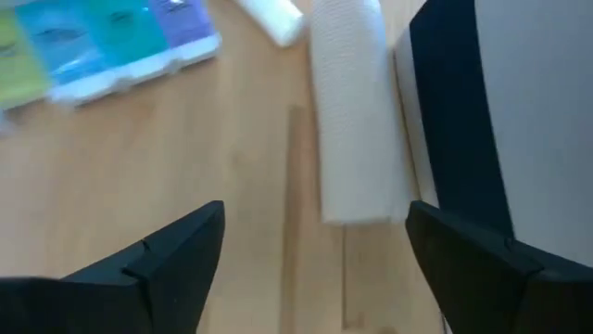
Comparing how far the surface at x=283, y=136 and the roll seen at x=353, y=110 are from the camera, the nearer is the roll seen at x=353, y=110.
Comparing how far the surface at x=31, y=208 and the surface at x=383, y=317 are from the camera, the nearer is the surface at x=31, y=208.
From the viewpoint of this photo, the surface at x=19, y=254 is 0.160 meters away.
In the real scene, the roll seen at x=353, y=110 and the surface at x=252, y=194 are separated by 0.086 meters, point to point.
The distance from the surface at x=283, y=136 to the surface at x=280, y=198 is 0.044 meters.
